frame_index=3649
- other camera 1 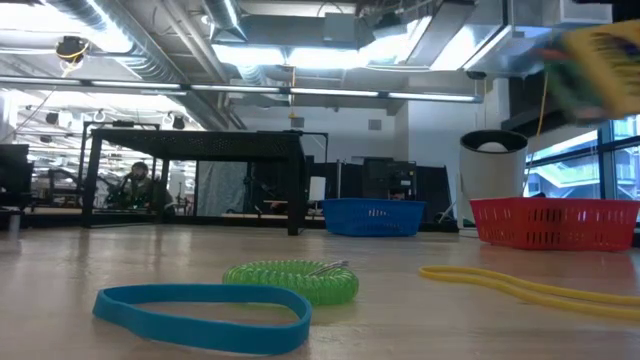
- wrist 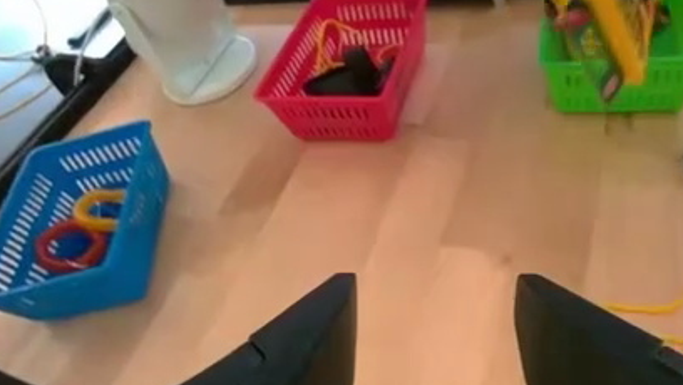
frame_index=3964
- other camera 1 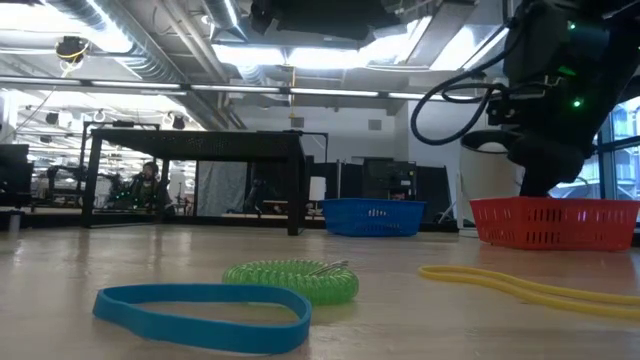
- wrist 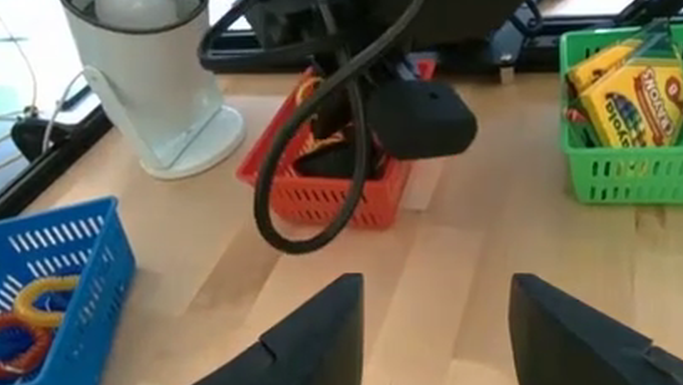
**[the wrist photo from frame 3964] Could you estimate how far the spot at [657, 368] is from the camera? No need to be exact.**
6 cm.

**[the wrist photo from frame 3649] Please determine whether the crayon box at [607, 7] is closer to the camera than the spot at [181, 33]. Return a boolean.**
True

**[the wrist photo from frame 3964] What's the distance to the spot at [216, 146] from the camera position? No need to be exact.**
51 cm.

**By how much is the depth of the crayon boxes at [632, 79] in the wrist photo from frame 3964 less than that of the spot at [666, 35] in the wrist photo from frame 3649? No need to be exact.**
6 cm.

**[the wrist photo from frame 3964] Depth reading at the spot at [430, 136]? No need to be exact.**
29 cm.

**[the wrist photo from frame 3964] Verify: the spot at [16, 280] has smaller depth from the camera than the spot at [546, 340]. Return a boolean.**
False

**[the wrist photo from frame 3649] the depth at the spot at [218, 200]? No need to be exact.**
46 cm.

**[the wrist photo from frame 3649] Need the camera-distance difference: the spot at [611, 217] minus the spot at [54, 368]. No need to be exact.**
-6 cm.

